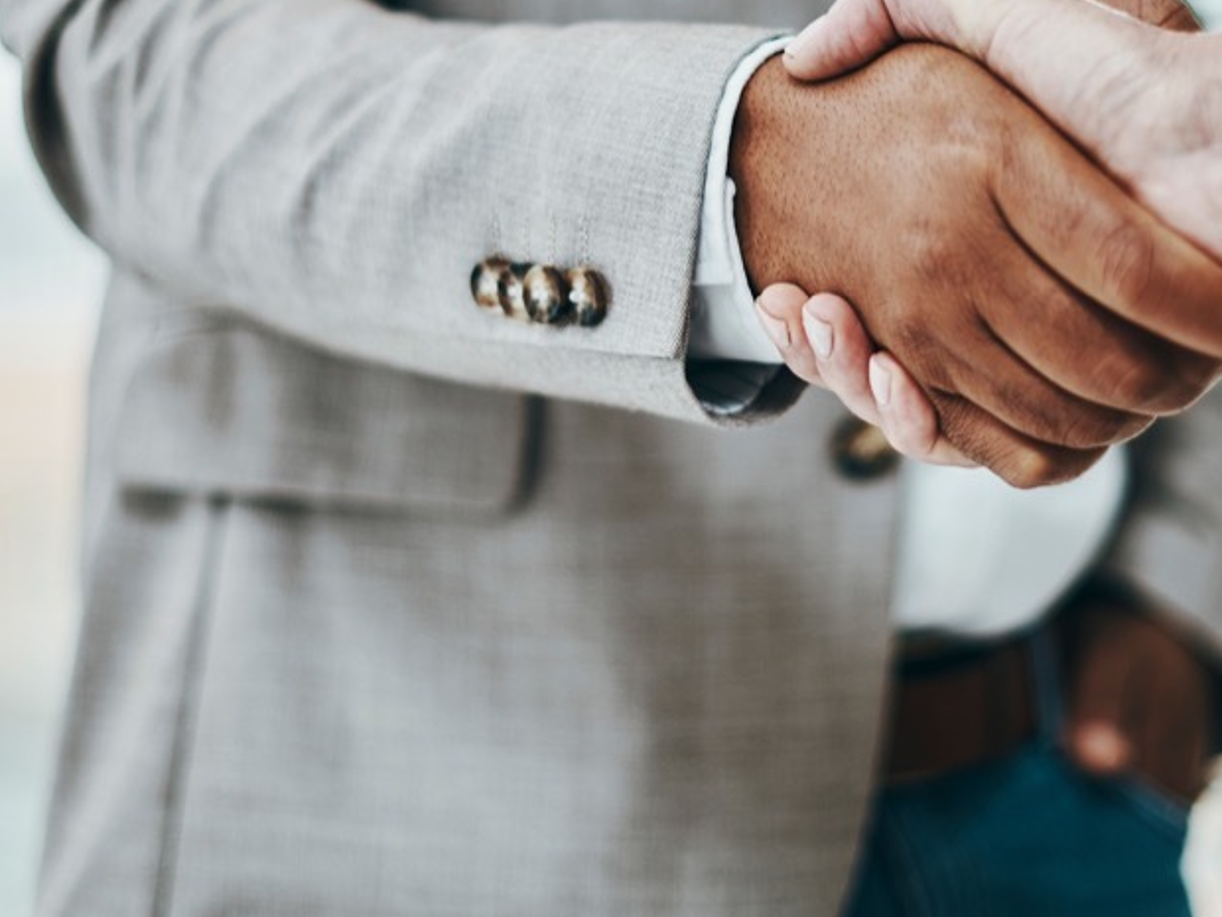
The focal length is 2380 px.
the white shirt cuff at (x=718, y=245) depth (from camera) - 0.70 metres
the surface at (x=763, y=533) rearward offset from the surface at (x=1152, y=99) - 0.26 metres
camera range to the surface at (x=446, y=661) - 0.85 metres
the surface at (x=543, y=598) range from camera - 0.85 metres
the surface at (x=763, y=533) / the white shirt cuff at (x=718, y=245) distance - 0.20 metres
